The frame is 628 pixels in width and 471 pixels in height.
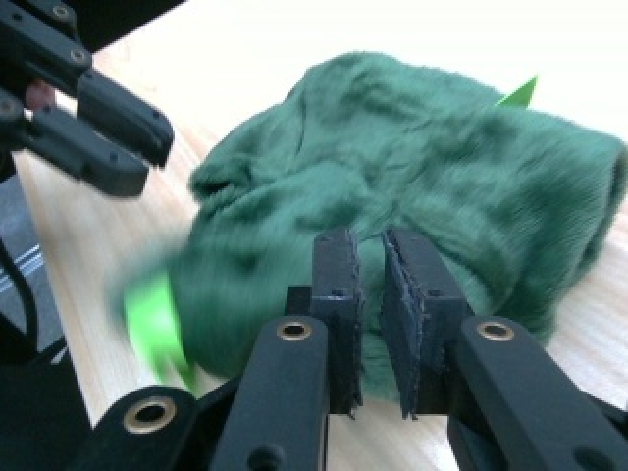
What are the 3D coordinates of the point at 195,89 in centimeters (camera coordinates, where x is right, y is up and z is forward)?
(-9.5, 11.8, 34.6)

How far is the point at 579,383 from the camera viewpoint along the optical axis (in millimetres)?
146

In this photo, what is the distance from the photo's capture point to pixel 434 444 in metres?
0.148

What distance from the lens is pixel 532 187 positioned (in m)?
0.132

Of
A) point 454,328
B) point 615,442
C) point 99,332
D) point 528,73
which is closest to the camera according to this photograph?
point 615,442

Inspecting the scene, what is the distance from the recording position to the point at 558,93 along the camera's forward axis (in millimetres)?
232

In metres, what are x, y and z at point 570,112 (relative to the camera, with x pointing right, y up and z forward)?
(0.137, 0.066, 0.221)

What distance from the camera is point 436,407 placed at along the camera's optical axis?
74mm

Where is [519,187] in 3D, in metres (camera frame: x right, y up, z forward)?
(0.065, 0.015, 0.133)

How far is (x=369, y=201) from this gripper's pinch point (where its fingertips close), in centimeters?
3.9

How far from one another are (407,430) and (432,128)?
0.111 m

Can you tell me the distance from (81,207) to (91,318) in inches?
3.86

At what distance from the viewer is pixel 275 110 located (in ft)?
0.691

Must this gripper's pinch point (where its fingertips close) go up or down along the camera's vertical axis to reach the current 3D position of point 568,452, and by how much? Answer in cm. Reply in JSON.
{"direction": "down", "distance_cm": 1.6}

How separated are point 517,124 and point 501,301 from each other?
0.060 meters

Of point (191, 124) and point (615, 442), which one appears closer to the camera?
point (615, 442)

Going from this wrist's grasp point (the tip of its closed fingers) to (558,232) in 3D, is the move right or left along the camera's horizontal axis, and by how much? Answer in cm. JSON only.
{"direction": "right", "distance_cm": 6.3}

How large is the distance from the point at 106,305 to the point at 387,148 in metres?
0.172

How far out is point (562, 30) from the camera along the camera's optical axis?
263 millimetres

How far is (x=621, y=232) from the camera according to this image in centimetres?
17.4

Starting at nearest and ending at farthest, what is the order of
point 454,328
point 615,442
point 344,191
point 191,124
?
point 615,442
point 454,328
point 344,191
point 191,124

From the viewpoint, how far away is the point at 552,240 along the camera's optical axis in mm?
130

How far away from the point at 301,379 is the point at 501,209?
10.1 cm

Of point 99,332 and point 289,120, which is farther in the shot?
point 99,332

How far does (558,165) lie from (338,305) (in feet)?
0.327

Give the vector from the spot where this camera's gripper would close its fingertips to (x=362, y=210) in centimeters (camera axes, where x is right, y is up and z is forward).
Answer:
(0.3, 1.5, 3.3)

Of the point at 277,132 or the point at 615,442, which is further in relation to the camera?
the point at 277,132
